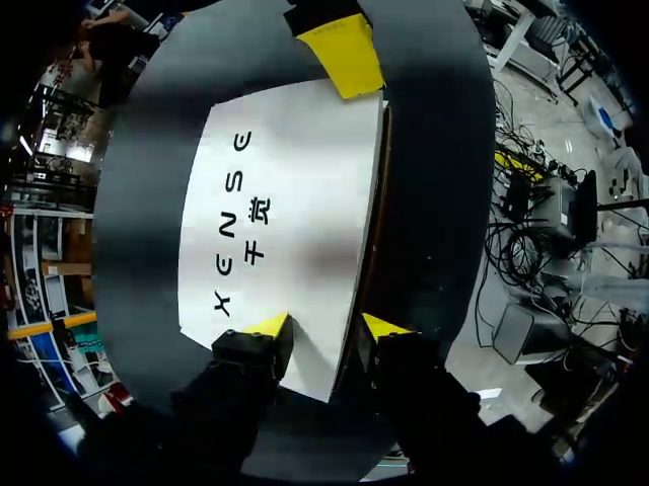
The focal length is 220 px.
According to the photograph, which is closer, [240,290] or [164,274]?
[240,290]

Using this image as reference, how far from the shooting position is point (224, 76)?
18.0 centimetres

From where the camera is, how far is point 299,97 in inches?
4.30

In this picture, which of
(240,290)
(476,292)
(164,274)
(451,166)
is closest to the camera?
(240,290)

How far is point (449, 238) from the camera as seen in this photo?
13.9 centimetres

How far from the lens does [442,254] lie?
0.140 m

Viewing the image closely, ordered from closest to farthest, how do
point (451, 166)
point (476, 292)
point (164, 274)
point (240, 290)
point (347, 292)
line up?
1. point (347, 292)
2. point (240, 290)
3. point (451, 166)
4. point (164, 274)
5. point (476, 292)

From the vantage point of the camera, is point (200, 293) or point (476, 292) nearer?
point (200, 293)

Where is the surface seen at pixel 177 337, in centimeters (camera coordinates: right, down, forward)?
(-18.0, 12.2, 19.3)

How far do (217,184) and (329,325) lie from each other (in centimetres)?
10.7

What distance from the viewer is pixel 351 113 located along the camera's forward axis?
0.103 meters

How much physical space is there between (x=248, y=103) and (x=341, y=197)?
95 millimetres

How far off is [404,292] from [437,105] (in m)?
0.155

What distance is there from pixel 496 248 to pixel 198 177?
97.0cm

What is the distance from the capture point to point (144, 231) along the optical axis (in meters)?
0.204

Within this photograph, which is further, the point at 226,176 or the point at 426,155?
the point at 426,155

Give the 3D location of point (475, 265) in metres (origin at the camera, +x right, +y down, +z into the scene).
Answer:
(0.114, 0.022, 0.135)

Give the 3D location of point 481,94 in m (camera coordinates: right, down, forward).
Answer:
(0.146, -0.135, 0.127)

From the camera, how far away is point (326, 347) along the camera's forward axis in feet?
0.321

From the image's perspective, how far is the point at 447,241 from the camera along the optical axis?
13.9 cm

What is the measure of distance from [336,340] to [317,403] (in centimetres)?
12.1

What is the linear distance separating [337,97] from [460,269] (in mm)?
146

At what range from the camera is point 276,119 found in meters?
0.108
